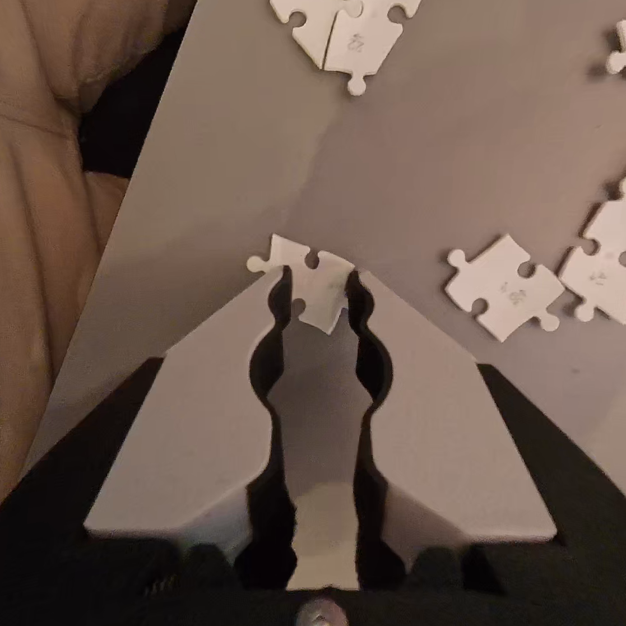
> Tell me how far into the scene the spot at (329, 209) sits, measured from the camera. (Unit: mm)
Approximately 153mm.
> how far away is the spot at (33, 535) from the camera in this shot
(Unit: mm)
Maybe 62mm.
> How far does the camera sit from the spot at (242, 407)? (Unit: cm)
Roughly 8.3cm.
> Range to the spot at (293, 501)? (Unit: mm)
Roughly 168mm.
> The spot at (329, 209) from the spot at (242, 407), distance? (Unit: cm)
Somewhere around 8.9cm.
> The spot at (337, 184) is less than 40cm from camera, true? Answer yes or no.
yes
